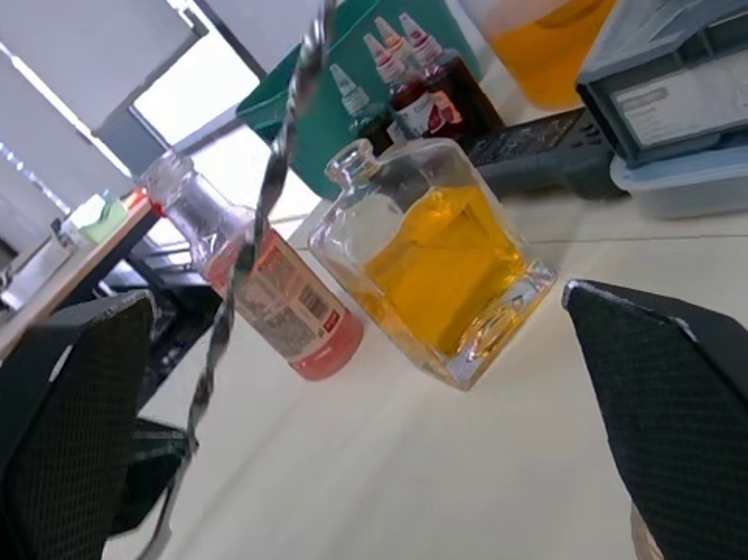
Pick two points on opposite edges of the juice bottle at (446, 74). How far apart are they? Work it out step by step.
Physical size ≈ 3.3 cm
Edge pixels: (430, 86), (464, 63)
Size in pixels = √((464 - 430)² + (86 - 63)²) = 41 px
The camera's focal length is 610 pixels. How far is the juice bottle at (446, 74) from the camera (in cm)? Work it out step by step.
Depth = focal length · physical size / size in pixels = 610 · 3.3 / 41 = 49.1 cm
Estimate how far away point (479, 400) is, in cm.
33.5
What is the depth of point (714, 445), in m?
0.07
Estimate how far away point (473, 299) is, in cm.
34.0
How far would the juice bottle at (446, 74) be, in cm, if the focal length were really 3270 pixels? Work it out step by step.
Depth = focal length · physical size / size in pixels = 3270 · 3.3 / 41 = 263.2 cm
